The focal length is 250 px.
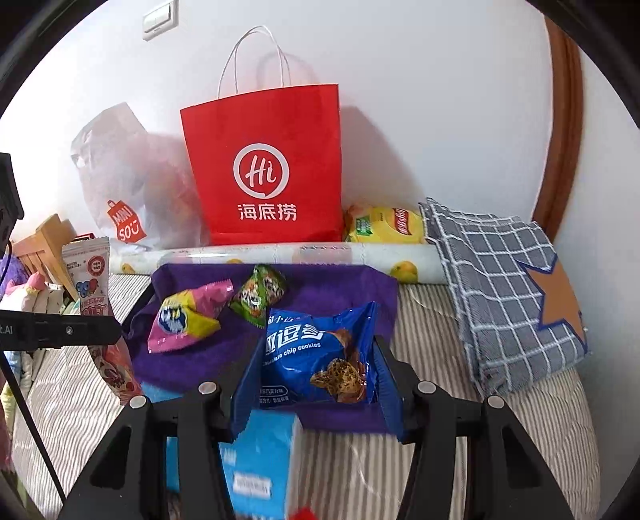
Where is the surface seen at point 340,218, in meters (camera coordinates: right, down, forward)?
(0.036, -0.086, 0.353)

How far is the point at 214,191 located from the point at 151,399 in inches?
11.93

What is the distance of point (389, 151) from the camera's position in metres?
0.38

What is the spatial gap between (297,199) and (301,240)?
2.67 inches

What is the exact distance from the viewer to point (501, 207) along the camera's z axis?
0.40m

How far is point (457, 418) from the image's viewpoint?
6.2 cm

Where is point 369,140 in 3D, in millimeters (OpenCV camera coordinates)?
(90, -235, 368)

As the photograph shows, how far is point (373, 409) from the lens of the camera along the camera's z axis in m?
0.18

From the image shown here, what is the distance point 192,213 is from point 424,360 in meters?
0.43

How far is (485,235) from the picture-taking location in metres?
0.33

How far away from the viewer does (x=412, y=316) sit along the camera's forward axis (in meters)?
0.31

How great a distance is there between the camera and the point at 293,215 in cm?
35.2

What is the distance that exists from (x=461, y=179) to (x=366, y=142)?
197 millimetres

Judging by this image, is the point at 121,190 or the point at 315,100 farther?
the point at 121,190

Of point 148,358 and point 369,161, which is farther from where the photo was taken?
point 369,161

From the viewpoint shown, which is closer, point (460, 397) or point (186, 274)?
point (460, 397)

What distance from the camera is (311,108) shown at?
24.1cm
